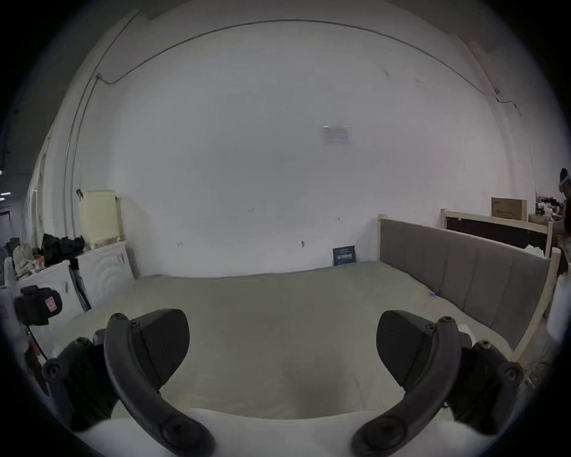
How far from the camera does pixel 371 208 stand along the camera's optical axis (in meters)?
1.191

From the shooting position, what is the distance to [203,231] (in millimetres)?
1192

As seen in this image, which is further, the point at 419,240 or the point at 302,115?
the point at 302,115

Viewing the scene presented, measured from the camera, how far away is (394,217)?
1.203 meters

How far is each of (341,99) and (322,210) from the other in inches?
37.63

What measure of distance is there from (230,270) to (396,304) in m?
1.105

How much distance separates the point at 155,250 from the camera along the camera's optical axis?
120.8 centimetres

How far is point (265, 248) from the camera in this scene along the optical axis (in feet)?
3.984

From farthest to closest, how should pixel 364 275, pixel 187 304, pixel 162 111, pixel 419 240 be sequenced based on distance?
pixel 162 111, pixel 364 275, pixel 187 304, pixel 419 240

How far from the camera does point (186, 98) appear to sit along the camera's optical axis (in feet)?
3.403

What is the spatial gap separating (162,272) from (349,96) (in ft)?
7.300

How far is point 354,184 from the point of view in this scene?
116.7 cm

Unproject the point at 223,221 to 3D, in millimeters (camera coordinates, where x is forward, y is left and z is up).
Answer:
(1185, 452, 52)

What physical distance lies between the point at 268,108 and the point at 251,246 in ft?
3.482

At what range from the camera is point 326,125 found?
1108 mm

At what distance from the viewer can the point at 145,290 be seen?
0.880 meters

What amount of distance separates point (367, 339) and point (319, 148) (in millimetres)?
1174

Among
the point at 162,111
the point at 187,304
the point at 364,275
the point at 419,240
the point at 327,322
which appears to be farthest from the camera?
the point at 162,111

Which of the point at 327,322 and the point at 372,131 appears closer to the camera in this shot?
the point at 327,322

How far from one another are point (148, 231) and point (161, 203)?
0.294 metres

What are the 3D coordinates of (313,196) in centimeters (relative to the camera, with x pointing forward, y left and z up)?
(117.6, -19.9, 23.0)

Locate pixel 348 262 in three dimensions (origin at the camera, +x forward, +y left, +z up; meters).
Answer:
(1.237, -0.484, -0.257)

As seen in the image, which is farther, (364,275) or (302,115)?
(302,115)
